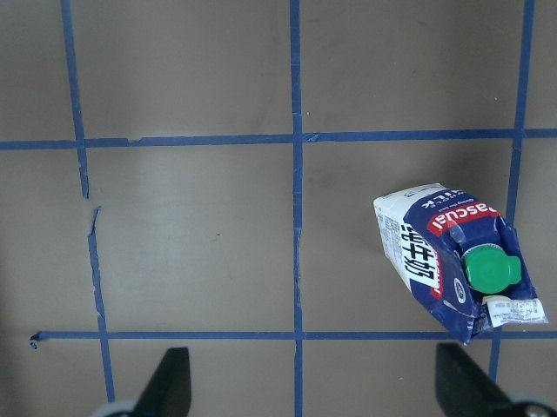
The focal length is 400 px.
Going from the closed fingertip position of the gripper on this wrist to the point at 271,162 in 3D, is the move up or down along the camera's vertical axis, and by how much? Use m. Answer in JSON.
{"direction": "up", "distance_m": 0.110}

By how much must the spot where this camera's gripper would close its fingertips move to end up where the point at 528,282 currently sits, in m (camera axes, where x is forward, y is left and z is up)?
(0.107, -0.153, 0.008)

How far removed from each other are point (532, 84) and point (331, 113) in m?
0.211

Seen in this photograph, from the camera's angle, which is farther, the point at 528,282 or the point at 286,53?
the point at 286,53

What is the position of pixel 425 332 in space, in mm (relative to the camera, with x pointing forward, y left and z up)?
(486, -174, -149)

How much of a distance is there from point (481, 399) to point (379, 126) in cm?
36.0

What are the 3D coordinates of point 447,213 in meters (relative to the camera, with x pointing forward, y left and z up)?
(0.296, -0.122, -0.003)

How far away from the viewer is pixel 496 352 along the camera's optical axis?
48.9 cm

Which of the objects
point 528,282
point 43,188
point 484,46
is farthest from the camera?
point 43,188

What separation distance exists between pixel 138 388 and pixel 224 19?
1.505ft

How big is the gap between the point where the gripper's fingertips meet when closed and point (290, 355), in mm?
362

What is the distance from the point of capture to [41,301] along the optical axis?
0.500 metres

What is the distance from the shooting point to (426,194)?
1.158 ft

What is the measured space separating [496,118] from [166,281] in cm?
41.5

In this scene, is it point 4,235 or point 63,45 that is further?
point 4,235

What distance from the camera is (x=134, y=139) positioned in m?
0.453

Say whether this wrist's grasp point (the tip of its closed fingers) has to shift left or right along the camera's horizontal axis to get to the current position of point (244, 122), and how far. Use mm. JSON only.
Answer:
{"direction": "left", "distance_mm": 51}

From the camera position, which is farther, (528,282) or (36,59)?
(36,59)

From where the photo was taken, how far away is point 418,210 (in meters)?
0.331

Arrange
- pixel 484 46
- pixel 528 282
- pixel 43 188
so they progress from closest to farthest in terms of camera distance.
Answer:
pixel 528 282 → pixel 484 46 → pixel 43 188

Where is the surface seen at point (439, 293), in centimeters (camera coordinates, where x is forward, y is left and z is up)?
(32.1, -12.6, -6.7)

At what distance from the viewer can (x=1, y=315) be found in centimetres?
50.7

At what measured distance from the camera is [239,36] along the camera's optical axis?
42.4cm

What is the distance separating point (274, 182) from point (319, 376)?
25.0cm

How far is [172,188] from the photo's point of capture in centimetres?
46.2

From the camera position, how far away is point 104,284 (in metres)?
0.492

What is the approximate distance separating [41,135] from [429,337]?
50.9 cm
